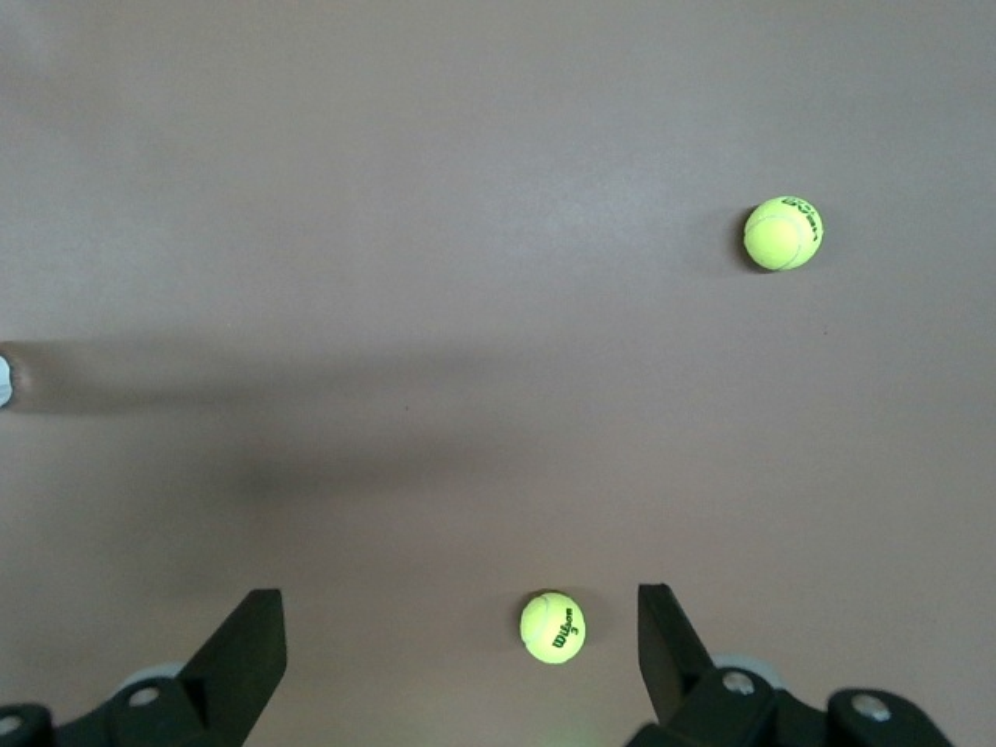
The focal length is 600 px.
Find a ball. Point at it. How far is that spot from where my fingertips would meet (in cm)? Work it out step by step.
Where the fingertips would meet: at (462, 595), depth ≈ 16.4 cm
Ball: at (783, 232), depth ≈ 53.1 cm
Ahead = object depth − fingertip depth = 53.1 − 16.4 = 36.7 cm
Right of the fingertips ≈ 26.0 cm
Down from the fingertips ≈ -18.7 cm
Total distance = √(ahead² + right² + down²) = √(36.7² + 26.0² + (-18.7)²) = 48.7 cm
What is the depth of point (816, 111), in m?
0.564
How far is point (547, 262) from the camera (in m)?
0.593
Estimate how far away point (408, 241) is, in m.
0.591
